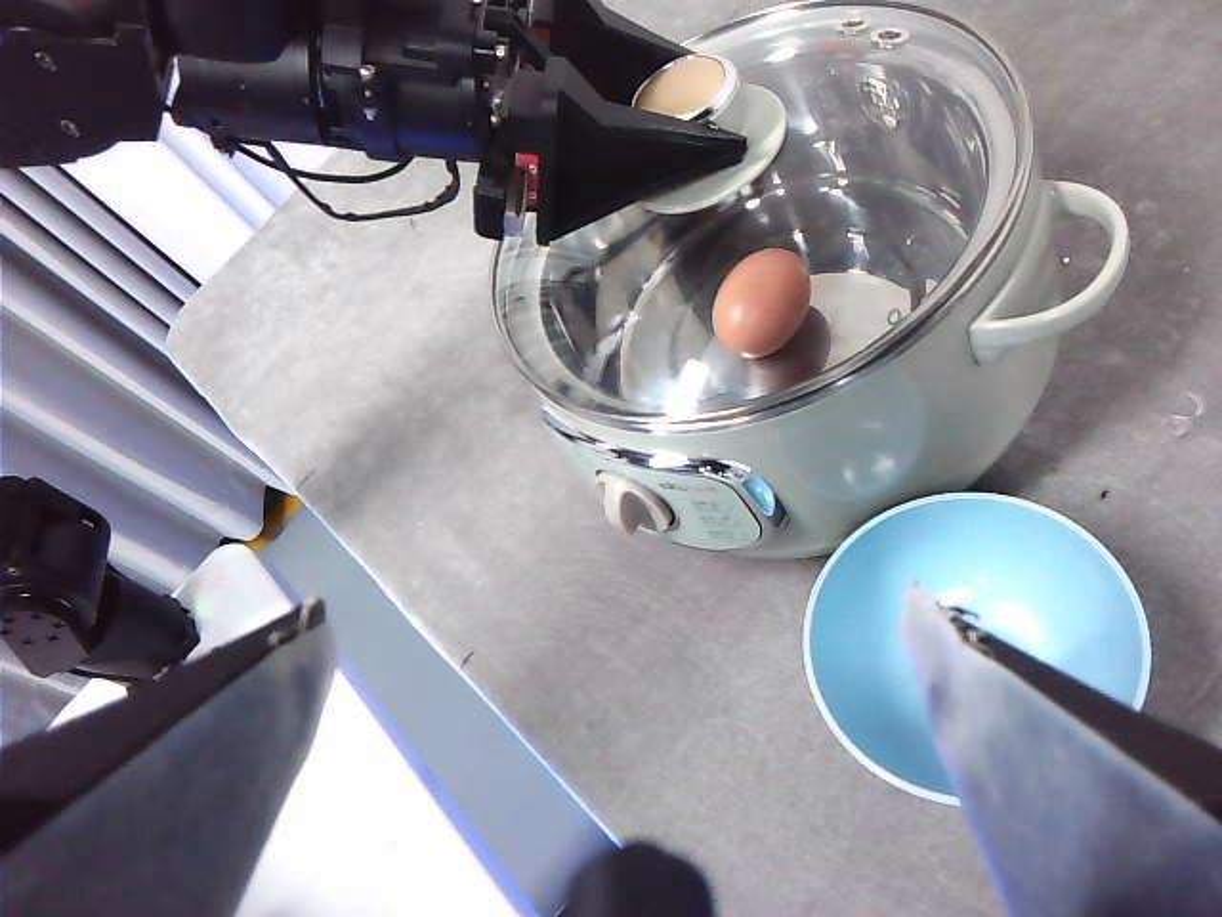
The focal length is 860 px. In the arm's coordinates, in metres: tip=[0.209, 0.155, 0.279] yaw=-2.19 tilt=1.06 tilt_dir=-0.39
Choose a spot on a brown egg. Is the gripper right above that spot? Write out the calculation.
Brown egg: at (762, 298)
Spot straight below the gripper: (877, 915)
Error right in the image ≈ 0.003 m
Error up in the image ≈ 0.242 m
Image right, in the arm's axes = (cos(yaw), sin(yaw)) = (cos(-2.19), sin(-2.19)) = (-0.580, -0.814)
Image up, in the arm's axes = (-sin(yaw), cos(yaw)) = (0.814, -0.580)
Move = error right × image right + error up × image up = 0.003 × (-0.580, -0.814) + 0.242 × (0.814, -0.580) = (0.195, -0.143) m
Target = tip + move = (0.209, 0.155) + (0.195, -0.143) = (0.404, 0.012) m
Length of the move = √(0.195² + (-0.143)²) = 0.242 m
Lined up (within 0.02 m)? 0.242 ≥ 0.02, so no
